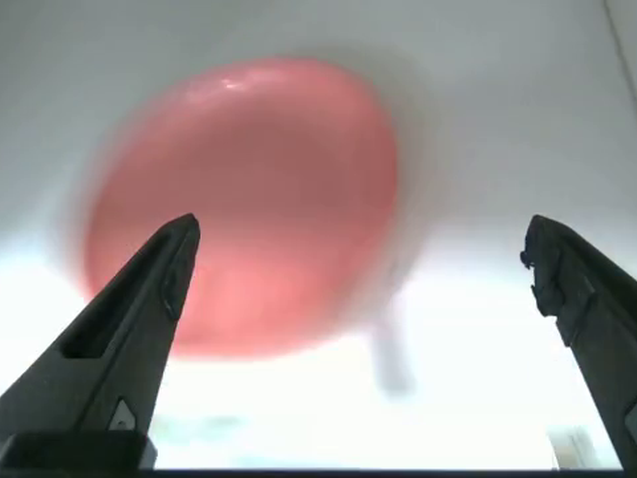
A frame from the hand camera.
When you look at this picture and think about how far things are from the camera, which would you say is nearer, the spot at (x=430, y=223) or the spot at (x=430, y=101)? spot at (x=430, y=223)
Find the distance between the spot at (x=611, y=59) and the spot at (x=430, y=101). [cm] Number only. 7.8
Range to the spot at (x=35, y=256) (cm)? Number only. 22.9
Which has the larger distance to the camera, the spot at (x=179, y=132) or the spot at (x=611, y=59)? spot at (x=179, y=132)
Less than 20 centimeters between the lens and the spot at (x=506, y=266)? yes
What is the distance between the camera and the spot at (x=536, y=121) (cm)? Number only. 17.6
